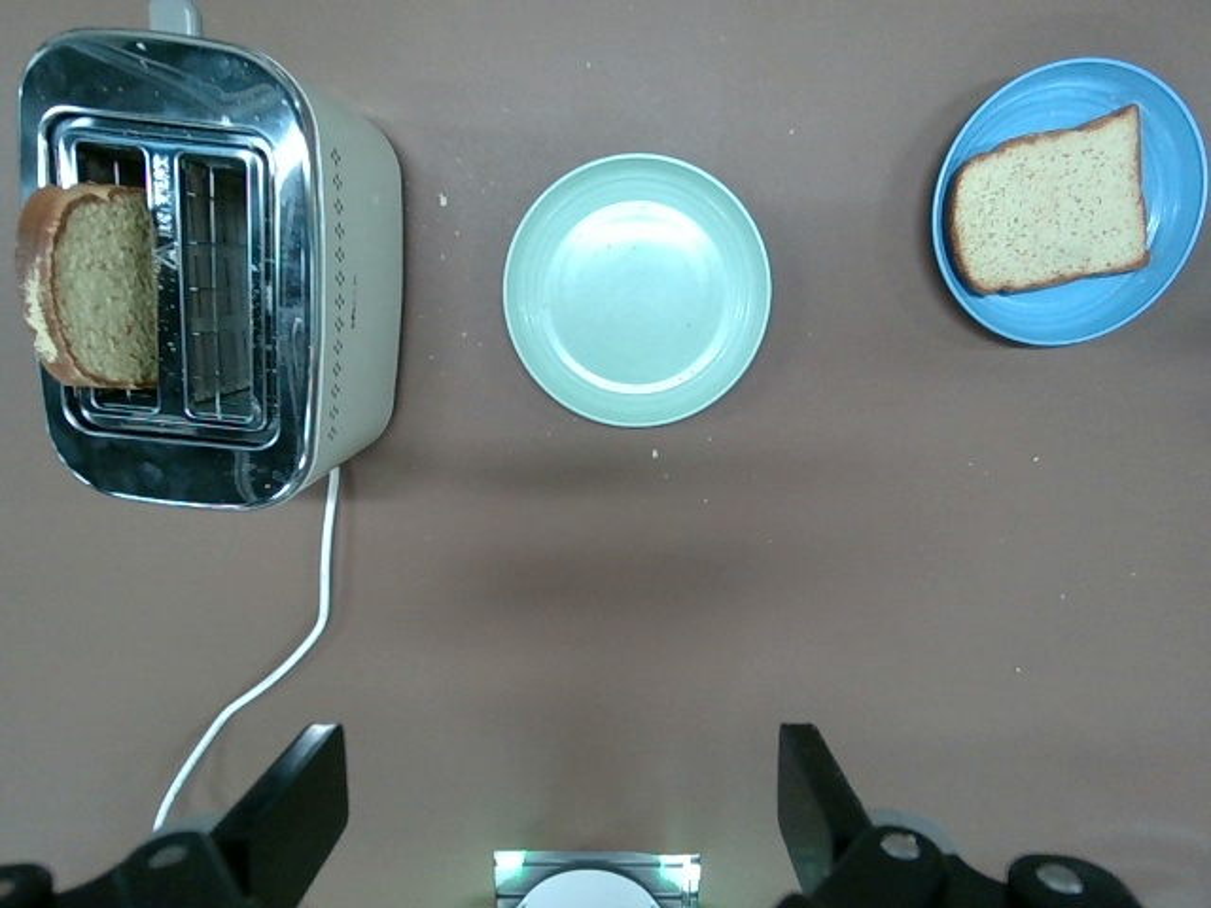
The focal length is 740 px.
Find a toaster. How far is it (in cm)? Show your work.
Position in the image: (275, 197)
Opposite edges: (210, 40), (210, 506)
Size in the image = 506 - 40 = 466 px
Real size ≈ 24.3 cm
Distance from the camera = focal length × real size / size in the image = 740 × 24.3 / 466 = 38.6 cm
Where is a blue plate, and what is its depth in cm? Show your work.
Position in the image: (1062, 95)
Opposite edges: (1070, 61), (1070, 343)
Size in the image = 343 - 61 = 282 px
Real size ≈ 20.0 cm
Distance from the camera = focal length × real size / size in the image = 740 × 20.0 / 282 = 52.5 cm
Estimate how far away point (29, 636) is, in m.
0.638
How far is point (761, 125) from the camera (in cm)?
54.0
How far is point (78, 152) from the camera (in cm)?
37.3
